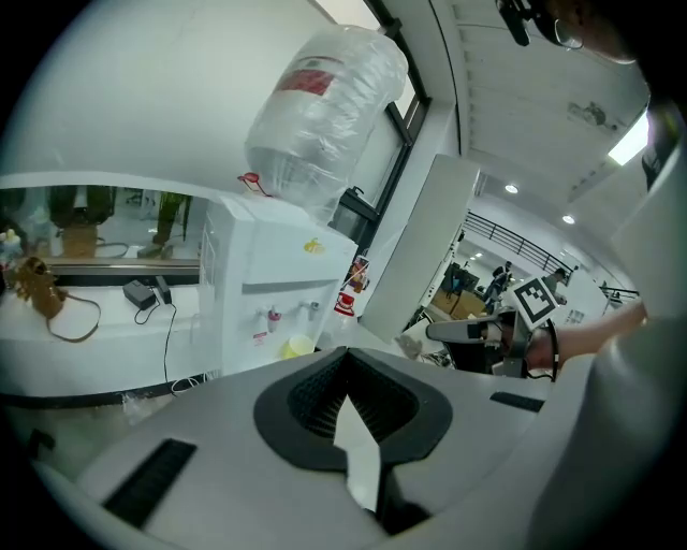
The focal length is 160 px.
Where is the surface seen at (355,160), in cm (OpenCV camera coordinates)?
(2.5, -25.5, 32.1)

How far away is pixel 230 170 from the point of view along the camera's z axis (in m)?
0.579

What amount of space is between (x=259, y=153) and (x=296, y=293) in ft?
1.017

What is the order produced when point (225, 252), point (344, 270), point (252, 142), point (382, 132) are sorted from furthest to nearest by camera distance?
point (382, 132)
point (344, 270)
point (252, 142)
point (225, 252)

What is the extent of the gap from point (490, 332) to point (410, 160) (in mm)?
1784

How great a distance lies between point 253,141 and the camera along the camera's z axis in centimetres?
23.8

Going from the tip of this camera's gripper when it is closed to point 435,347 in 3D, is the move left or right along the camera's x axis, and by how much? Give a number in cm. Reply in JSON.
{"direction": "right", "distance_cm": 13.5}

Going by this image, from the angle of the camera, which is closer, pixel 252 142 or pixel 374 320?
pixel 252 142

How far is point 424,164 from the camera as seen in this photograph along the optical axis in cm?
131.0

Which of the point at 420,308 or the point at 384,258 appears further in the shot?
the point at 420,308

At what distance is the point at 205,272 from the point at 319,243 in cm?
28.1

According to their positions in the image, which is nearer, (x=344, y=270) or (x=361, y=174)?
(x=344, y=270)

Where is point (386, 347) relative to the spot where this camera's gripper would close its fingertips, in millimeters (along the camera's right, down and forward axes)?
(414, 682, 1397)

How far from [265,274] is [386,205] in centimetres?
155.4

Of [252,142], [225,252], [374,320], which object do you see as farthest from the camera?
[374,320]

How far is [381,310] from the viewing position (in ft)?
5.188

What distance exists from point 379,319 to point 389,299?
0.790ft

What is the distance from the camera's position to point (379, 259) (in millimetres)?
1525

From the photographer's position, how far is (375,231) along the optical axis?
1.594m

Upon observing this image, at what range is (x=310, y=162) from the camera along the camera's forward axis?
0.259m

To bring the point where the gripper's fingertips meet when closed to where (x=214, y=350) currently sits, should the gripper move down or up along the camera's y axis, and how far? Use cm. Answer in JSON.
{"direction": "down", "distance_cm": 13.1}

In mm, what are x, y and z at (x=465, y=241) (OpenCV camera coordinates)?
(5243, -1424, 6030)

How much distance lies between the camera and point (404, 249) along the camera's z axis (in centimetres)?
144.9

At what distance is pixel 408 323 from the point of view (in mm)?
1721

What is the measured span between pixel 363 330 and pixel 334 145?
1625mm

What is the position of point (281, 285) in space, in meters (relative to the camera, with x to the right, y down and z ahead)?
(-0.133, 0.024, 0.329)

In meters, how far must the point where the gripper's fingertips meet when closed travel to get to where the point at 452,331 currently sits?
0.176
